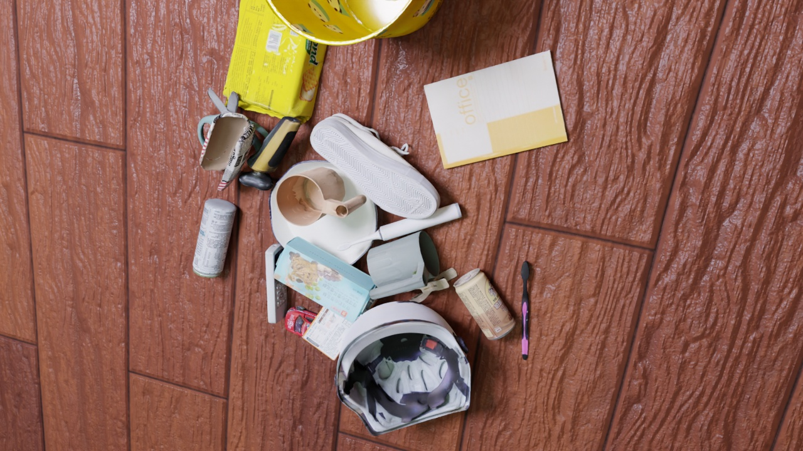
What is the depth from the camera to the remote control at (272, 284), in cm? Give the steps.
Opposite edges: (274, 243), (277, 322)
True size across the line of sight ≈ 15.1 cm
Size in the image = √((277 - 274)² + (322 - 243)²) = 79 px
Focal length ≈ 580 px
Distance = focal length · true size / size in the image = 580 · 15.1 / 79 = 110.9 cm
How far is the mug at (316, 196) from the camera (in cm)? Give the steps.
Opposite edges: (282, 215), (365, 196)
True size across the line of sight ≈ 14.1 cm
Size in the image = √((365 - 282)² + (215 - 196)²) = 85 px
Distance = focal length · true size / size in the image = 580 · 14.1 / 85 = 96.2 cm
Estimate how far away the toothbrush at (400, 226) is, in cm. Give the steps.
Opposite edges: (339, 247), (460, 209)
True size across the line of sight ≈ 21.7 cm
Size in the image = √((460 - 339)² + (247 - 209)²) = 127 px
Distance = focal length · true size / size in the image = 580 · 21.7 / 127 = 99.1 cm
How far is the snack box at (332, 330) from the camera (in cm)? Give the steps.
Opposite edges: (356, 317), (329, 357)
True size across the line of sight ≈ 9.0 cm
Size in the image = √((356 - 329)² + (357 - 317)²) = 48 px
Distance = focal length · true size / size in the image = 580 · 9.0 / 48 = 108.8 cm
